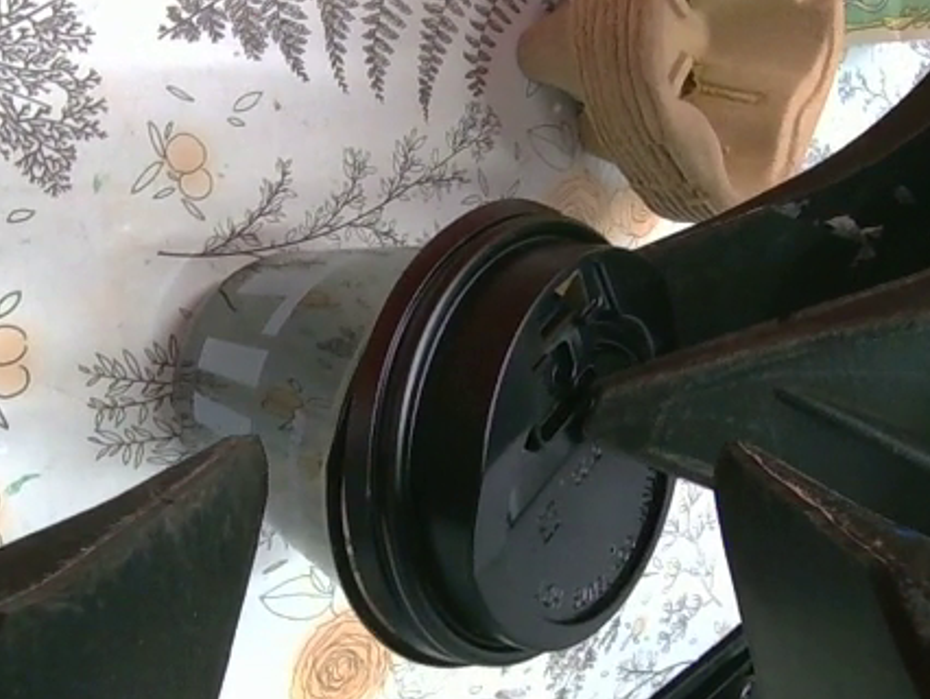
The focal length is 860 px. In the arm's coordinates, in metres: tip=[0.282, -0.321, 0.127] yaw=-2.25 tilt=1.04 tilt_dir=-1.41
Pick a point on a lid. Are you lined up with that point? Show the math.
Lid: at (494, 525)
Going straight down, the gripper lands at: (490, 461)
Gap right in the image ≈ -0.002 m
Gap up in the image ≈ -0.010 m
Image right, in the arm's axes = (cos(yaw), sin(yaw)) = (cos(-2.25), sin(-2.25)) = (-0.628, -0.778)
Image up, in the arm's axes = (-sin(yaw), cos(yaw)) = (0.778, -0.628)
Move = gap right × image right + gap up × image up = -0.002 × (-0.628, -0.778) + (-0.010) × (0.778, -0.628) = (-0.007, 0.008) m
New position = tip + move = (0.282, -0.321) + (-0.007, 0.008) = (0.275, -0.313) m
Distance to move = √((-0.007)² + 0.008²) = 0.011 m
Lined up (within 0.02 m)? 0.011 < 0.02, so yes
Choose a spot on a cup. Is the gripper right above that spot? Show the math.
Cup: at (265, 350)
Going straight down, the gripper lands at: (490, 461)
Gap right in the image ≈ -0.002 m
Gap up in the image ≈ 0.012 m
Image right, in the arm's axes = (cos(yaw), sin(yaw)) = (cos(-2.25), sin(-2.25)) = (-0.628, -0.778)
Image up, in the arm's axes = (-sin(yaw), cos(yaw)) = (0.778, -0.628)
Move = gap right × image right + gap up × image up = -0.002 × (-0.628, -0.778) + 0.012 × (0.778, -0.628) = (0.011, -0.006) m
New position = tip + move = (0.282, -0.321) + (0.011, -0.006) = (0.293, -0.327) m
Distance to move = √(0.011² + (-0.006)²) = 0.013 m
Lined up (within 0.02 m)? 0.013 < 0.02, so yes
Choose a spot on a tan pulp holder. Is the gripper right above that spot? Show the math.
Tan pulp holder: at (712, 12)
Going straight down, the gripper lands at: (490, 461)
Gap right in the image ≈ 0.180 m
Gap up in the image ≈ 0.111 m
Image right, in the arm's axes = (cos(yaw), sin(yaw)) = (cos(-2.25), sin(-2.25)) = (-0.628, -0.778)
Image up, in the arm's axes = (-sin(yaw), cos(yaw)) = (0.778, -0.628)
Move = gap right × image right + gap up × image up = 0.180 × (-0.628, -0.778) + 0.111 × (0.778, -0.628) = (-0.027, -0.210) m
New position = tip + move = (0.282, -0.321) + (-0.027, -0.210) = (0.255, -0.531) m
Distance to move = √((-0.027)² + (-0.210)²) = 0.212 m
Lined up (within 0.02 m)? 0.212 ≥ 0.02, so no
